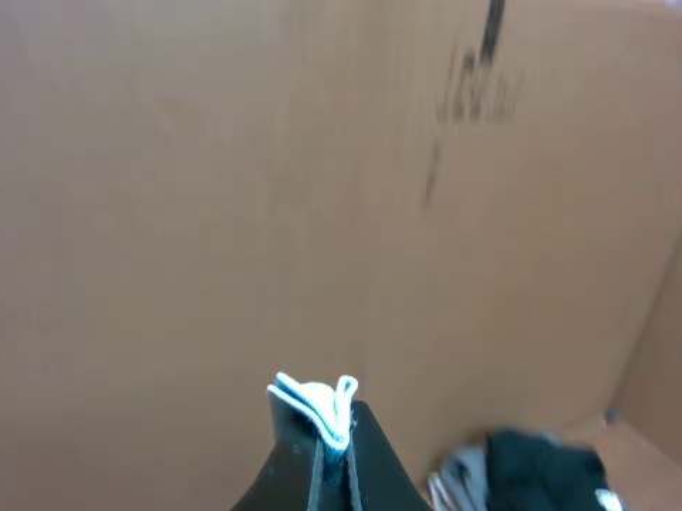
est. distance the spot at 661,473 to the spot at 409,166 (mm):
849
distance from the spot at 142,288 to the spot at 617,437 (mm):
1010
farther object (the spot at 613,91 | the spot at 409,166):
spot at 613,91
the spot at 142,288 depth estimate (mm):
406
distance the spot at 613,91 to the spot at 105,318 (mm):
646
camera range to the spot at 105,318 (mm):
403
